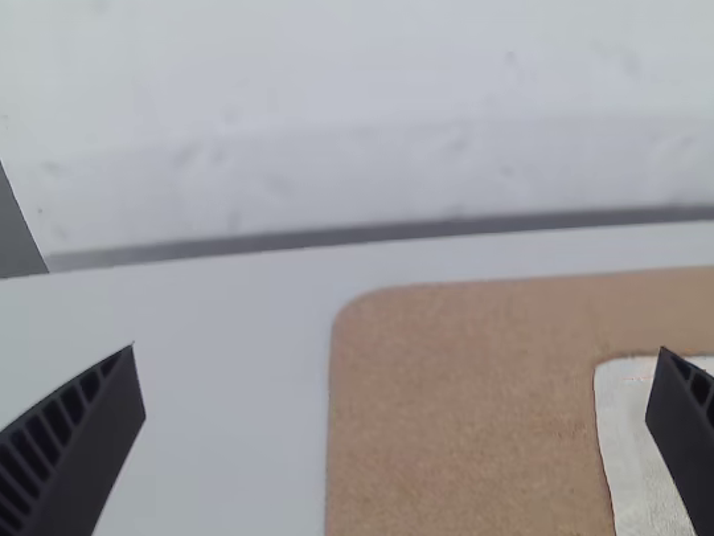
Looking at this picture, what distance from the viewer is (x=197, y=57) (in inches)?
18.87

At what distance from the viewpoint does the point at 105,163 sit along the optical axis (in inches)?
21.31

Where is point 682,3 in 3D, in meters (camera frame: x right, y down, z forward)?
(0.225, -0.190, 0.434)

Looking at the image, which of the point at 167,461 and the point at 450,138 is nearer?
the point at 167,461

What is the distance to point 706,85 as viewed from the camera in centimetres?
48.0

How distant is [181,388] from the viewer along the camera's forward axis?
1.418 ft

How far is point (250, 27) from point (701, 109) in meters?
0.340

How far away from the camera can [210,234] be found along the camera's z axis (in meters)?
0.589

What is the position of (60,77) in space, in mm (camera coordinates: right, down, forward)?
(-225, -145, 486)

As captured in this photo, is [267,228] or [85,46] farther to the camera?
[267,228]

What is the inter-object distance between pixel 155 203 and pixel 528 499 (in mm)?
375

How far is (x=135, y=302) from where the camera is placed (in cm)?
49.7

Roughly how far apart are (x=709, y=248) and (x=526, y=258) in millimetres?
140

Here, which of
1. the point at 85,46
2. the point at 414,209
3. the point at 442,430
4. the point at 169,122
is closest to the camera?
the point at 442,430

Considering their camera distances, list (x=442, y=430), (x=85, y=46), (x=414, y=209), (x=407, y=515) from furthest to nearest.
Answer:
(x=414, y=209)
(x=85, y=46)
(x=442, y=430)
(x=407, y=515)

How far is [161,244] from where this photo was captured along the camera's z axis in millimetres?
597

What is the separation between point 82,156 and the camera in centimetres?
53.6

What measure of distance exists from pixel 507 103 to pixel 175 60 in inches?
9.40

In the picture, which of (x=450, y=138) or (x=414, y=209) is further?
(x=414, y=209)

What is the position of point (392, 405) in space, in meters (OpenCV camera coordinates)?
(0.019, 0.077, 0.405)

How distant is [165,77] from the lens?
49.0 cm

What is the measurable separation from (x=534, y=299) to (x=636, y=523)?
173 millimetres

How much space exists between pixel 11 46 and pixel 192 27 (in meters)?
0.150
